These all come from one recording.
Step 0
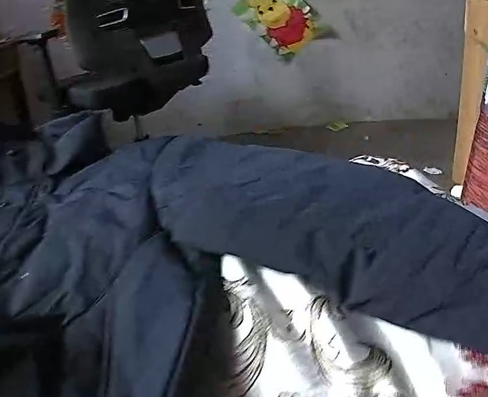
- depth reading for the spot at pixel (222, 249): 0.31 meters
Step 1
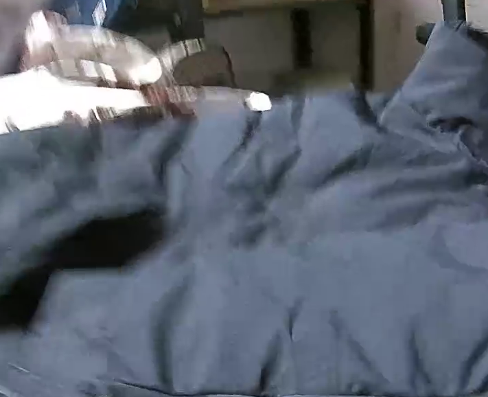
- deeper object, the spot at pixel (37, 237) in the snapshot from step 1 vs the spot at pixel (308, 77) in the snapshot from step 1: The spot at pixel (308, 77) in the snapshot from step 1
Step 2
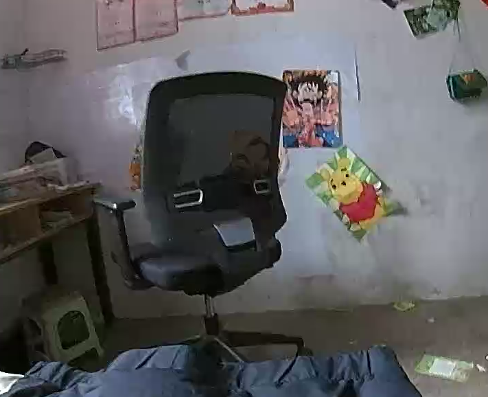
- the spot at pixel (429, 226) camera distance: 1.94 meters
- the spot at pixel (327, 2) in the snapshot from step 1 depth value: 1.25 meters
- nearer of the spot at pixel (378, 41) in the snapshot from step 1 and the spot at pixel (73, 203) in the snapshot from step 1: The spot at pixel (73, 203) in the snapshot from step 1
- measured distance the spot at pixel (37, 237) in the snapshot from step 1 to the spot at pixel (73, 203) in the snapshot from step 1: 0.04 meters
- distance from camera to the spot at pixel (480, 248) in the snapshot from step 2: 1.92 meters
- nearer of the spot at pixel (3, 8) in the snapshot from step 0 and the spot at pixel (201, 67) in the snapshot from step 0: The spot at pixel (201, 67) in the snapshot from step 0
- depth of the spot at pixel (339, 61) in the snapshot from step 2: 1.90 meters
